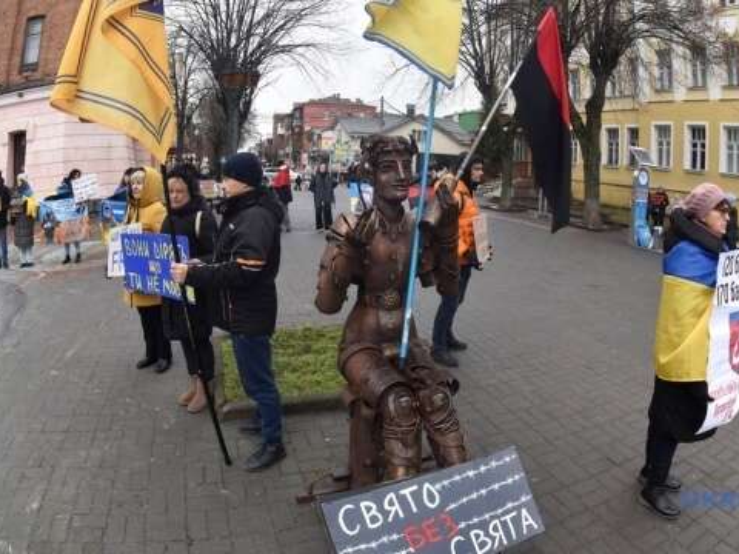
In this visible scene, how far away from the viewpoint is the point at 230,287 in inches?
142

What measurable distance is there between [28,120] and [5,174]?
230 cm

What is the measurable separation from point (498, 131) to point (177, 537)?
28.4 meters

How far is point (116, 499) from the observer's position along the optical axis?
12.4ft

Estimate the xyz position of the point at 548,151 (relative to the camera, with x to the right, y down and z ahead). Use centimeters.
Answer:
(103, -72, 327)

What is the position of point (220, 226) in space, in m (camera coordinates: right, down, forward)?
(-0.98, -0.33, 3.92)

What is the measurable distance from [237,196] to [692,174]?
2979 cm

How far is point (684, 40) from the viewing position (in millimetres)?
17813

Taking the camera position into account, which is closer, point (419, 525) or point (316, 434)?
point (419, 525)

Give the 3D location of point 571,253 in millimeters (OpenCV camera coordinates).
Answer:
(5220, -612, 14721)

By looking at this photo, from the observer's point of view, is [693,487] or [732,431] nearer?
[693,487]

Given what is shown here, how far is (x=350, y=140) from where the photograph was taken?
73440 millimetres

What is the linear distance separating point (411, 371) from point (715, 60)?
70.5 ft

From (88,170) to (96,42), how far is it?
21.2 meters

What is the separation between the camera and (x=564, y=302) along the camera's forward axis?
9.27 meters

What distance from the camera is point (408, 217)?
3.19 metres

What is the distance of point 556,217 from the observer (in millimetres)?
3394

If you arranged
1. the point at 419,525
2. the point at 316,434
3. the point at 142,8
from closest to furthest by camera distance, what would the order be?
1. the point at 419,525
2. the point at 142,8
3. the point at 316,434

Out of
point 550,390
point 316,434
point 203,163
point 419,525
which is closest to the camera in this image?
point 419,525

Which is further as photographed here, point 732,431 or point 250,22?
point 250,22

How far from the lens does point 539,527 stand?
2.79 m

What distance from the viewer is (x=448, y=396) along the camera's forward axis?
9.78 ft

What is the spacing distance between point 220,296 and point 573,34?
697 inches
